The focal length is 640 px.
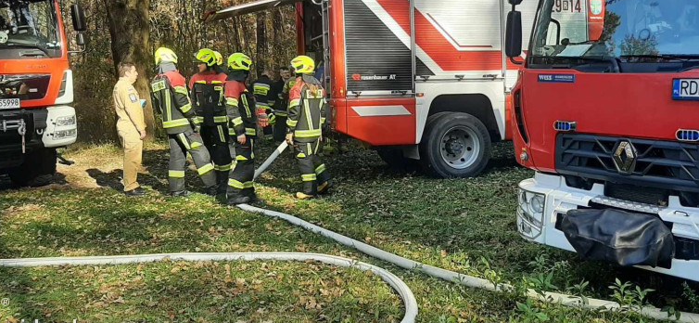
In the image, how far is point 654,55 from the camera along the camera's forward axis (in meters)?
3.57

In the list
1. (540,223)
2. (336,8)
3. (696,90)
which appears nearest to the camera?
(696,90)

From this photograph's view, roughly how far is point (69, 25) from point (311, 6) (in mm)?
16298

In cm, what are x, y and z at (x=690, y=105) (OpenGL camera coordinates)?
(181, 30, -331)

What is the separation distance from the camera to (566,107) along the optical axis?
3.94m

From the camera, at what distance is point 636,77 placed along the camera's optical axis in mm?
3522

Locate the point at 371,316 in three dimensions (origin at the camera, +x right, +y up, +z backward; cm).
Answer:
(13, -93, -392)

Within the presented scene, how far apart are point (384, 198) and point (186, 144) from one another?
245 cm

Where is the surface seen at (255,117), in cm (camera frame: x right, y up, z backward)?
(-123, 58, -857)

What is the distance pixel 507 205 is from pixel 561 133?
2839mm

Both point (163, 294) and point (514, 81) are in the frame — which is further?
point (514, 81)

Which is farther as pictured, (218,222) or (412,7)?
(412,7)

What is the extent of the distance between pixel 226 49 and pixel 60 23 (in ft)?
43.5

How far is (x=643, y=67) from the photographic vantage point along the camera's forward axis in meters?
3.56

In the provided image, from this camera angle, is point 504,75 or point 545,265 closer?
point 545,265

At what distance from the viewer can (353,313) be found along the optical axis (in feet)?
12.9

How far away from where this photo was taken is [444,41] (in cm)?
831

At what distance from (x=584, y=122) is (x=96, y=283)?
3521 millimetres

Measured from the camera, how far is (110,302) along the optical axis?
4.35m

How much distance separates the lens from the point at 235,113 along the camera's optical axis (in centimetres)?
753

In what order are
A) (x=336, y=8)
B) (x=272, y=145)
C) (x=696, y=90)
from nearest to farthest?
(x=696, y=90) → (x=336, y=8) → (x=272, y=145)

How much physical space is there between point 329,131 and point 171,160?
215 centimetres

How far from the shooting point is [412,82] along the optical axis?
825 cm
